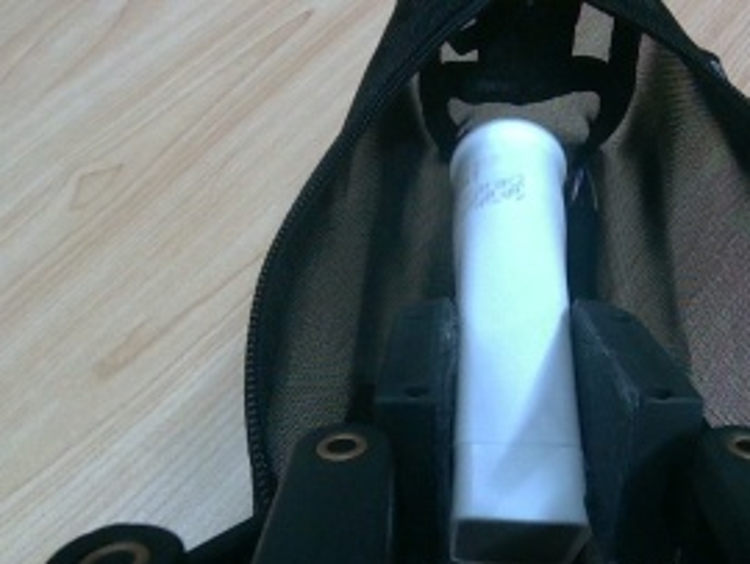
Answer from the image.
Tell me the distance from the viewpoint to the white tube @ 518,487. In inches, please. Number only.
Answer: 3.5
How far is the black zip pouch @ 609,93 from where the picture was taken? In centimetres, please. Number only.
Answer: 16.8
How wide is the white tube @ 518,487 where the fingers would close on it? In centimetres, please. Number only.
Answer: 1.8
